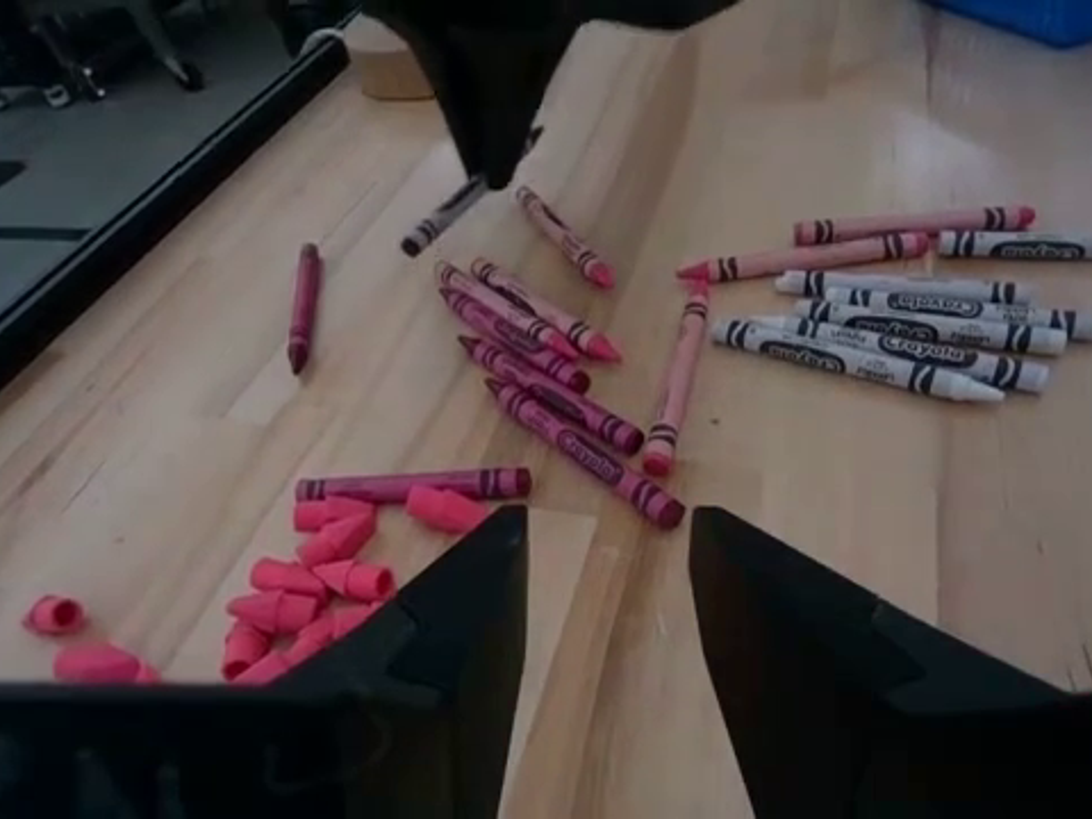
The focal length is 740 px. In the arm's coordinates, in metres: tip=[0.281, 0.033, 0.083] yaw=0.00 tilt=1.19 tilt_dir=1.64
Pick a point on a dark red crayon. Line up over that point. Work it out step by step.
Dark red crayon: at (663, 510)
Where the gripper would land: (660, 782)
Offset right in the image ≈ 0.009 m
Offset up in the image ≈ 0.071 m
Image right, in the arm's axes = (cos(yaw), sin(yaw)) = (cos(0.00), sin(0.00)) = (1.000, 0.000)
Image up, in the arm's axes = (-sin(yaw), cos(yaw)) = (0.000, 1.000)
Move = offset right × image right + offset up × image up = 0.009 × (1.000, 0.000) + 0.071 × (0.000, 1.000) = (0.009, 0.071) m
Target = tip + move = (0.281, 0.033) + (0.009, 0.071) = (0.290, 0.104) m
Length of the move = √(0.009² + 0.071²) = 0.072 m
Lined up to begin with (within 0.02 m)? 0.072 ≥ 0.02, so no
